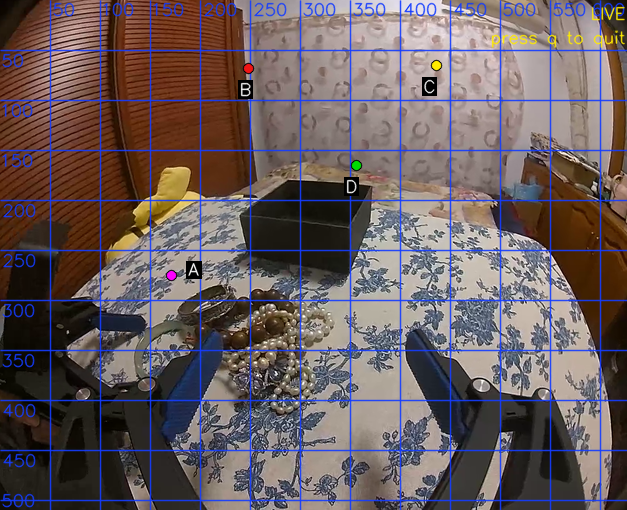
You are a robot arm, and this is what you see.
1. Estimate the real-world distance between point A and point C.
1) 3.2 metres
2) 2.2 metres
2)
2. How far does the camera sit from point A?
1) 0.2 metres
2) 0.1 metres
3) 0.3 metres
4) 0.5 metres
3)
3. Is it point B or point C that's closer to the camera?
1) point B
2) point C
2)
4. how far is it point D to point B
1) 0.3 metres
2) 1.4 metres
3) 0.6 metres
2)
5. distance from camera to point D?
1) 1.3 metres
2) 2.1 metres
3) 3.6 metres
2)
